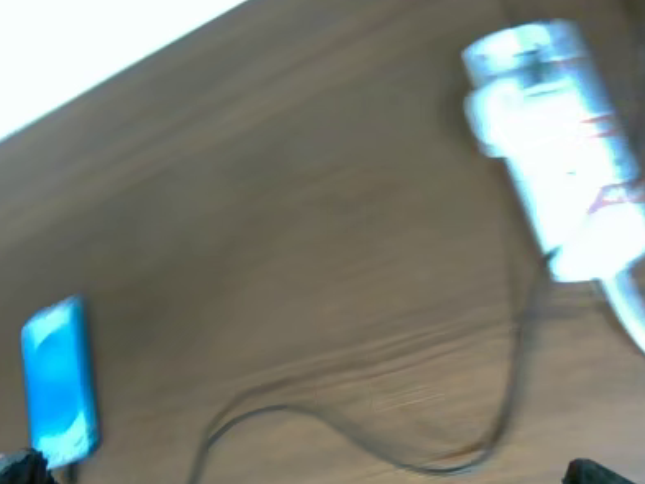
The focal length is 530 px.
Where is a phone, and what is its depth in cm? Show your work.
Position in the image: (59, 391)
Endpoints: (51, 306), (67, 463)
Apparent size = sqrt((67 - 51)^2 + (463 - 306)^2) = 158 px
Real size ≈ 16.1 cm
Depth = focal length * real size / apparent size = 530 * 16.1 / 158 = 54.0 cm
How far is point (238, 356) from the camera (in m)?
0.475
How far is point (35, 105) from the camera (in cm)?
62.8
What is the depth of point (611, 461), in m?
0.355
